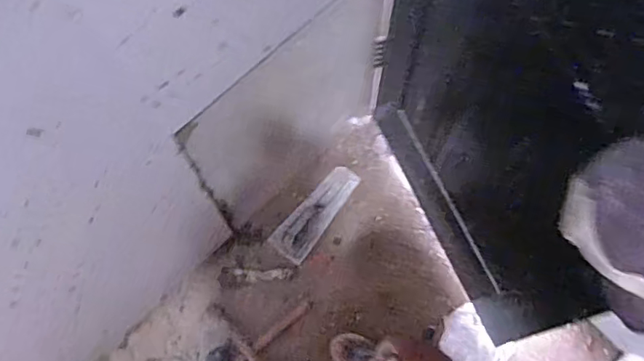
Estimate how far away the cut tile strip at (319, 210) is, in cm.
154.9
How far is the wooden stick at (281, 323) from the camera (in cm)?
145.0
